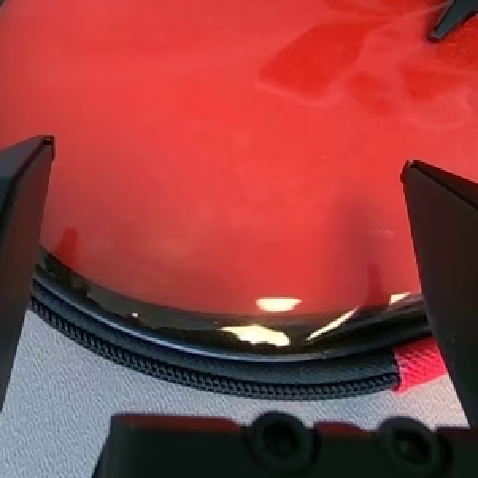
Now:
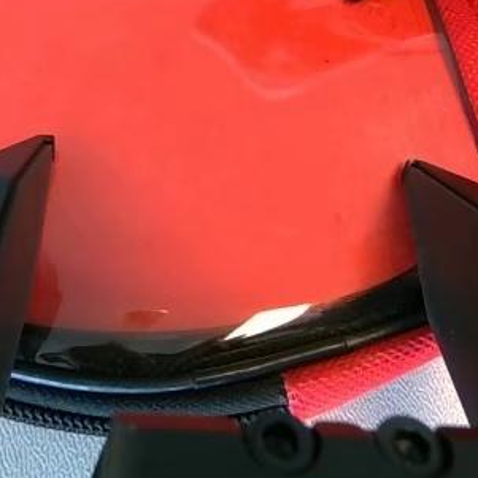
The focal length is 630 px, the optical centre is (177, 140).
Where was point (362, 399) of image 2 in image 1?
hidden
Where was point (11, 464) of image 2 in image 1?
hidden
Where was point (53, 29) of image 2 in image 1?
[187, 77]
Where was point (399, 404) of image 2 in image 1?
out of view
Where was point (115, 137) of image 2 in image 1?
[245, 162]
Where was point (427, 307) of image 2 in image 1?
on the gripper
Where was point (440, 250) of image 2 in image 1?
on the gripper
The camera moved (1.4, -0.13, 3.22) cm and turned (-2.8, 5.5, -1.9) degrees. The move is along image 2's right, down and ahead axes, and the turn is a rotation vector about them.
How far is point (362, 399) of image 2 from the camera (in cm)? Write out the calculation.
Same point in image 1: hidden, so can't triangulate
Estimated depth ≈ 12.4 cm
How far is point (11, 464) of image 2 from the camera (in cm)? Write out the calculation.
Same point in image 1: hidden, so can't triangulate
Estimated depth ≈ 11.5 cm
